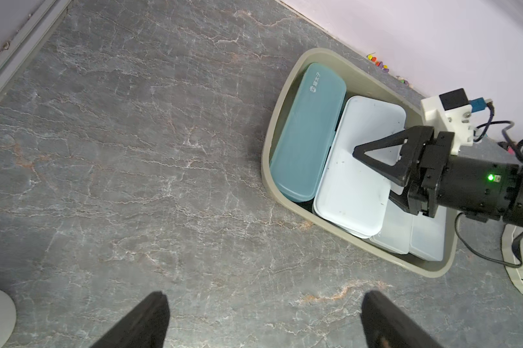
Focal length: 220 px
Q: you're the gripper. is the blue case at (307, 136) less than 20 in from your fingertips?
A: Yes.
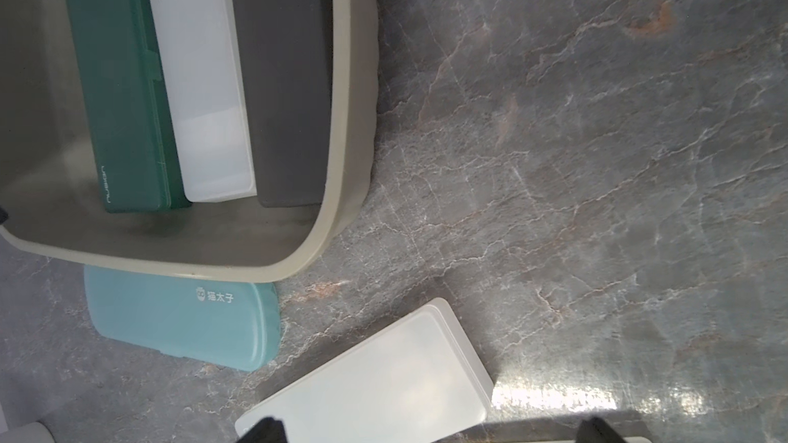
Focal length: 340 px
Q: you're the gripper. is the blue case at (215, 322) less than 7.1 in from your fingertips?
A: No.
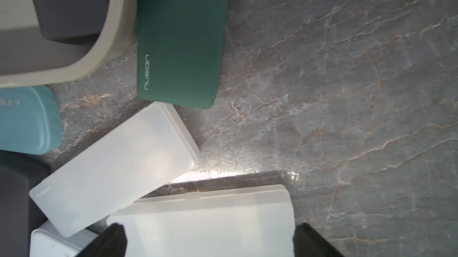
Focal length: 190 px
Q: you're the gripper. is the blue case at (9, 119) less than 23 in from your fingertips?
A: Yes.
